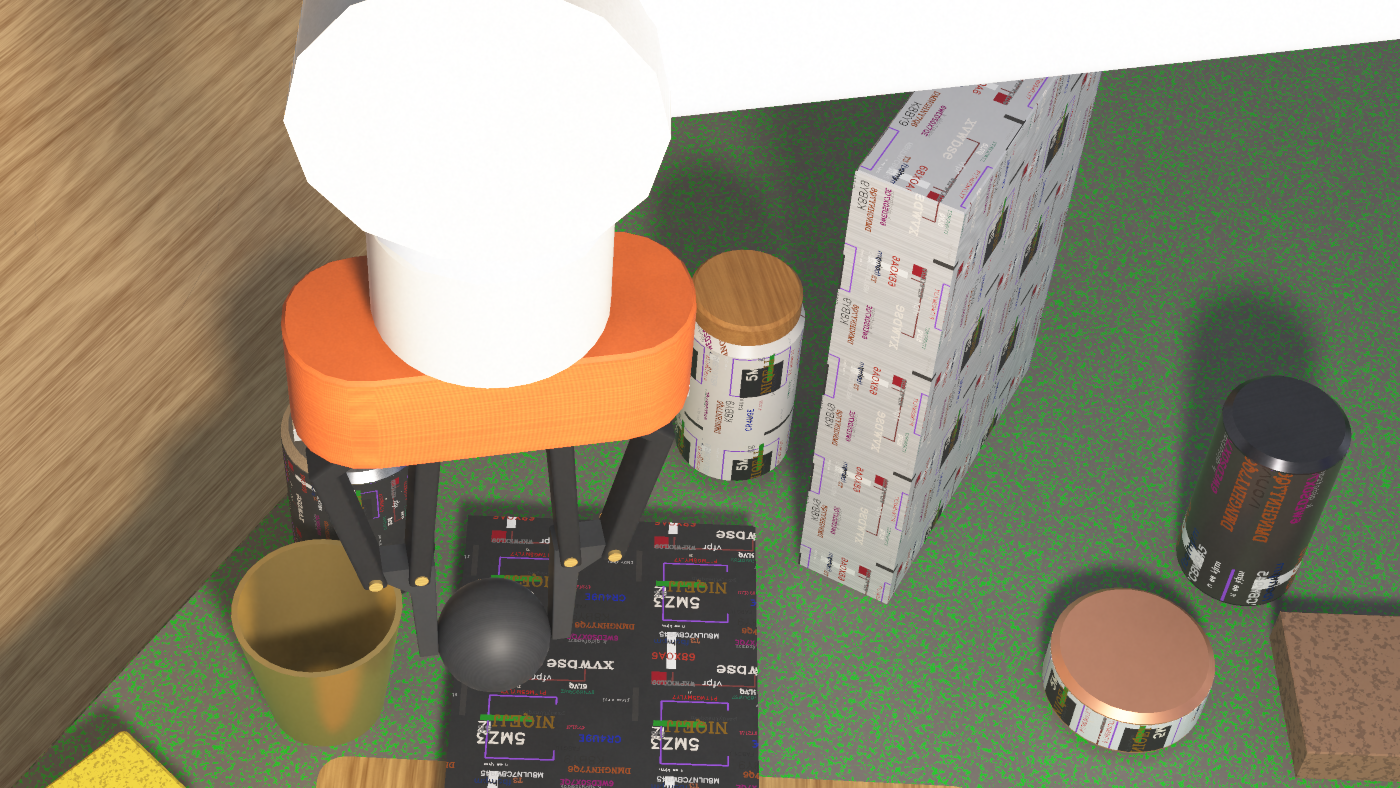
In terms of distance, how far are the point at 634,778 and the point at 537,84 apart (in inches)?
25.54

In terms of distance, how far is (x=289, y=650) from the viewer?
119.1 centimetres

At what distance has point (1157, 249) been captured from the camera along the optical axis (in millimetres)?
1438

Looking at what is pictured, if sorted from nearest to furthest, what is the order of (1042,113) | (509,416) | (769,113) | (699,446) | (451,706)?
1. (509,416)
2. (1042,113)
3. (451,706)
4. (699,446)
5. (769,113)

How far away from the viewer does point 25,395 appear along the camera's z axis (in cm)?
130.2

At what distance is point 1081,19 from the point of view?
557 mm

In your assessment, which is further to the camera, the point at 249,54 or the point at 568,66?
the point at 249,54

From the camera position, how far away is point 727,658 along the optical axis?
3.918 feet

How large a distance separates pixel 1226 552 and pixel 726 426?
0.898 feet

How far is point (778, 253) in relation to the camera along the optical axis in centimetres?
141.8

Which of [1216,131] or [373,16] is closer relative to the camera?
[373,16]

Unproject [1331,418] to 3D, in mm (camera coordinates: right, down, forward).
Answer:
(324, 13, 1191)

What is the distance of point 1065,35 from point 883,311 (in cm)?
53.5

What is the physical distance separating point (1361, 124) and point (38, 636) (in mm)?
906

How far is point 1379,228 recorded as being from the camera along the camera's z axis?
1462 mm

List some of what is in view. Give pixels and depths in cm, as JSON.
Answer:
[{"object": "cup", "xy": [317, 632], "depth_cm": 119.4}, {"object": "jar", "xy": [742, 365], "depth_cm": 121.9}]

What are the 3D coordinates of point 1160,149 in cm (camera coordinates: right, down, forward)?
(29.7, -15.8, 149.8)

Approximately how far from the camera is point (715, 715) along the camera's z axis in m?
1.171
